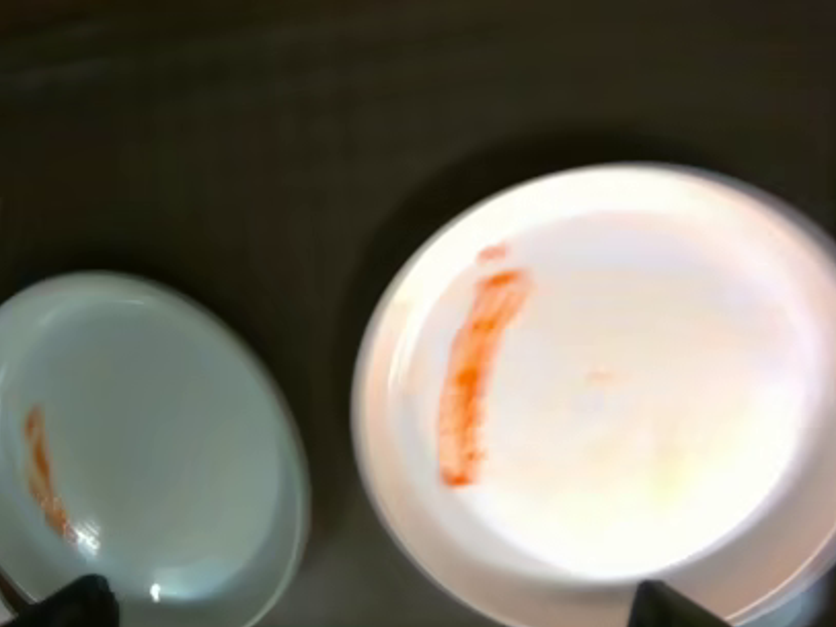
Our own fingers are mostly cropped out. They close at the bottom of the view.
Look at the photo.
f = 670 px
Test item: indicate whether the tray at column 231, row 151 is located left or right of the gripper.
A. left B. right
A
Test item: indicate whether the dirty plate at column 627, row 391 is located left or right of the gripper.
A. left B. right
B
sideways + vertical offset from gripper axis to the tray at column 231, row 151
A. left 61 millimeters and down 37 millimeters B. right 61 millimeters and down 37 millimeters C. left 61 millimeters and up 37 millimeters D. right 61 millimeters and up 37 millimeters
C
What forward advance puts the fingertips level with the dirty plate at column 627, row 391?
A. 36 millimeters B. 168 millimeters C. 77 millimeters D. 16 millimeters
B
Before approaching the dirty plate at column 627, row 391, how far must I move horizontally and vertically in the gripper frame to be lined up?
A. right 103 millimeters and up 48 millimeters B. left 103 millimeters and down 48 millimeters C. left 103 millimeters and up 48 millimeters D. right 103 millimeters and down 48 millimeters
D
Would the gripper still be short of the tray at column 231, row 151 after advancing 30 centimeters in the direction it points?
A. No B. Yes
A
